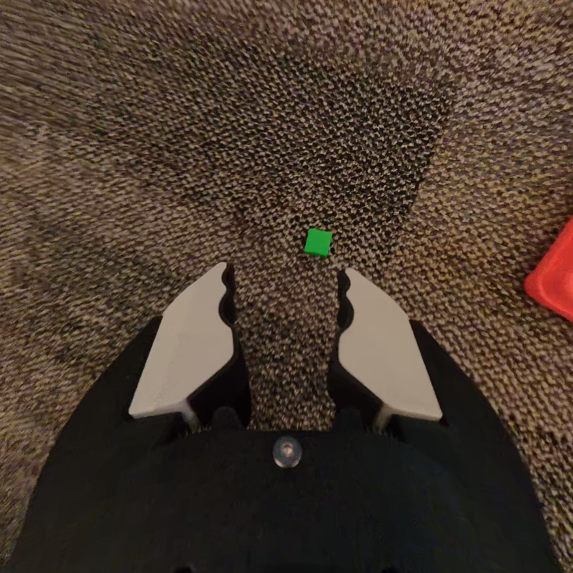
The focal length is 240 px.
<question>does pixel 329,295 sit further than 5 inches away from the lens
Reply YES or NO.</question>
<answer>YES</answer>
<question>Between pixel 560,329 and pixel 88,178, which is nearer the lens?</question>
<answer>pixel 560,329</answer>
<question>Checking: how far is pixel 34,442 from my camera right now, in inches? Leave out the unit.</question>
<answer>10.5</answer>
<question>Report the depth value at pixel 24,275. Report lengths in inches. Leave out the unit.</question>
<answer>10.5</answer>
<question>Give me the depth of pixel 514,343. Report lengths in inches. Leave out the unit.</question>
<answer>8.0</answer>
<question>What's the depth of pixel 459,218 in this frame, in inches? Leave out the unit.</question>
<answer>8.2</answer>
